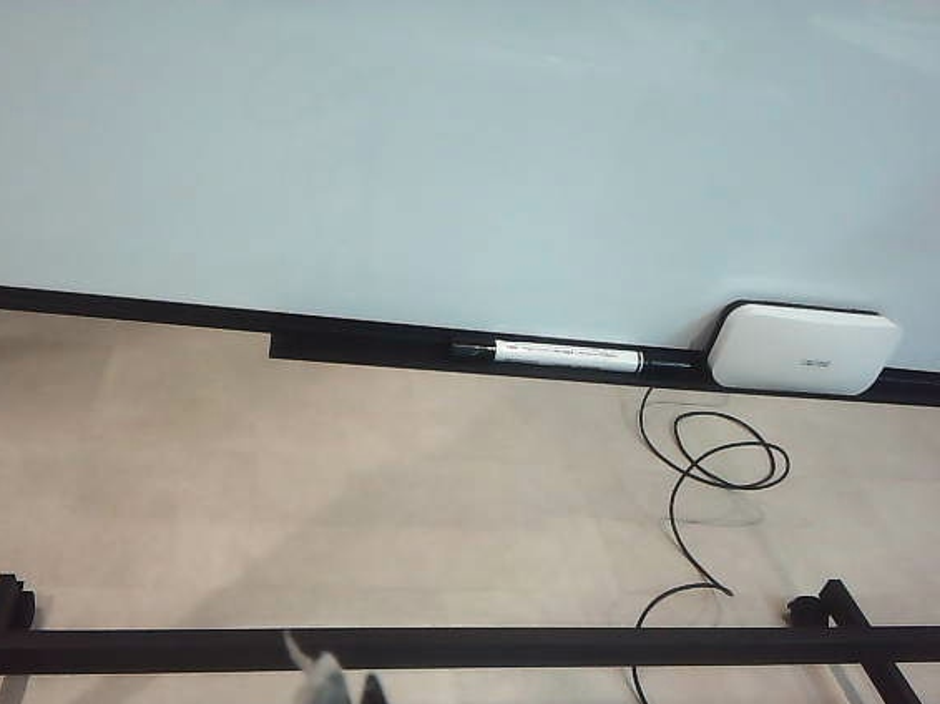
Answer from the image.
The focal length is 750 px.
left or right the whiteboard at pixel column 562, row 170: right
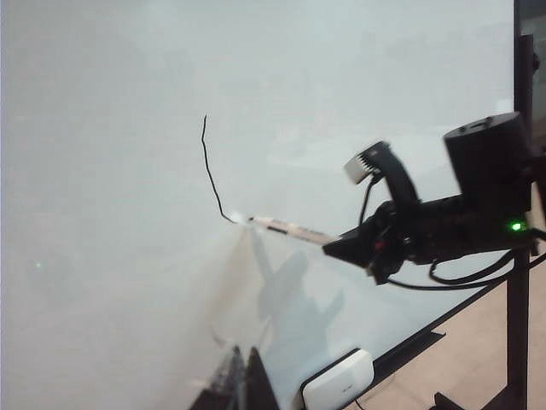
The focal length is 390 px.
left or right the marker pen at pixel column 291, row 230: right
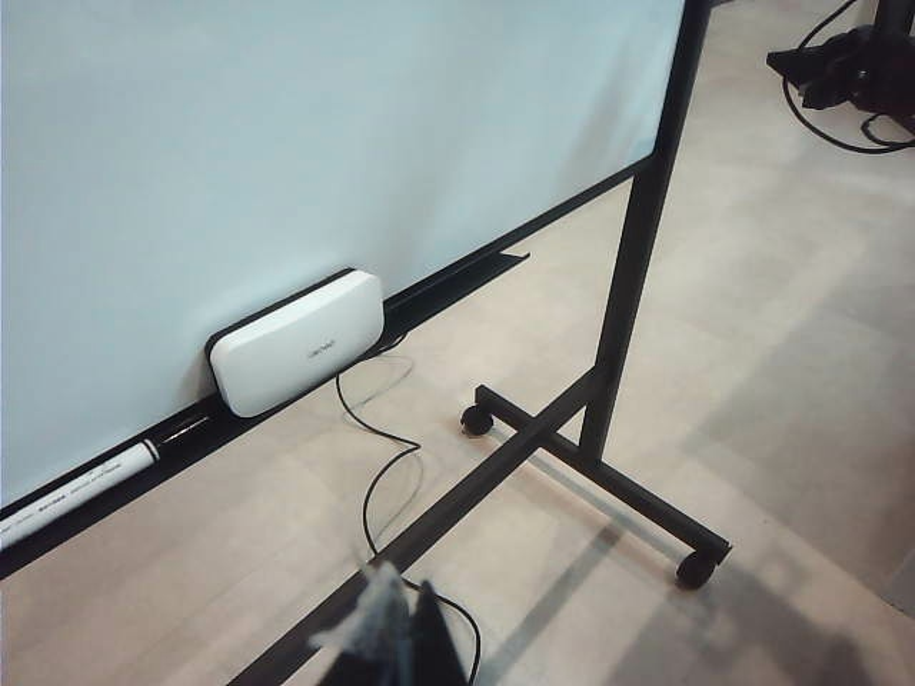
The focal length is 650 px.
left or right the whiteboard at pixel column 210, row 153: left
